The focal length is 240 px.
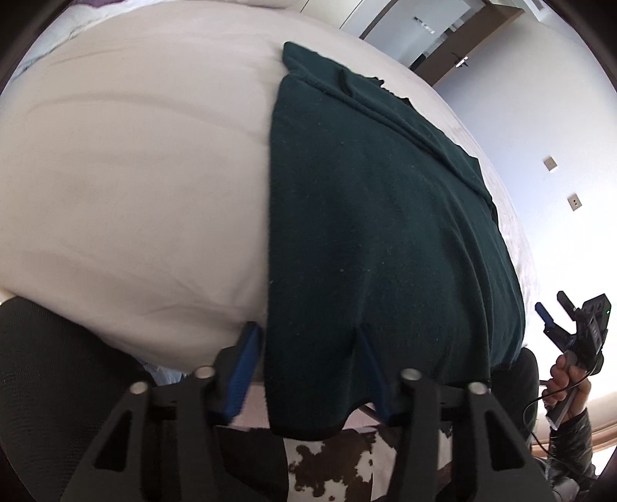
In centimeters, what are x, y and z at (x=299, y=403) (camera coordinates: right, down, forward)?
(-0.4, 6.9, 10.5)

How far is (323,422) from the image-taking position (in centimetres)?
10.4

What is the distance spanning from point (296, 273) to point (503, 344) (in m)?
0.32

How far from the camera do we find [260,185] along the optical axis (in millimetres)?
139

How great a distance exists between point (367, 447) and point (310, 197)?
0.21 metres

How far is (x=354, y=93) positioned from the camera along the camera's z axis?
0.24 metres

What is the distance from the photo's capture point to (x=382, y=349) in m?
0.09

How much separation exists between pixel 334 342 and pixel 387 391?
0.169ft

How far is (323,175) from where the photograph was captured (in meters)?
0.16

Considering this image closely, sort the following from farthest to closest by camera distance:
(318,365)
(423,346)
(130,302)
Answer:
(423,346) → (318,365) → (130,302)

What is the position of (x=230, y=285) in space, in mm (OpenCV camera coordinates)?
(-37, 9, 110)

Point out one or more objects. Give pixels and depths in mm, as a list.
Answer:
- white bed (135, 174): 104 mm
- dark green knitted garment (386, 216): 167 mm

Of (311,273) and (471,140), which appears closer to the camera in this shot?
(311,273)

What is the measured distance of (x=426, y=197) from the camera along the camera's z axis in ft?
0.70

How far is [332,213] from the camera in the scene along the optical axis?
0.14m

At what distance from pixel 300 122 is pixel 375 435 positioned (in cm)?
28.5

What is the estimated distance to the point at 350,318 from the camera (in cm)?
12.3

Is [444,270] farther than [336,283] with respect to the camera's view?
Yes
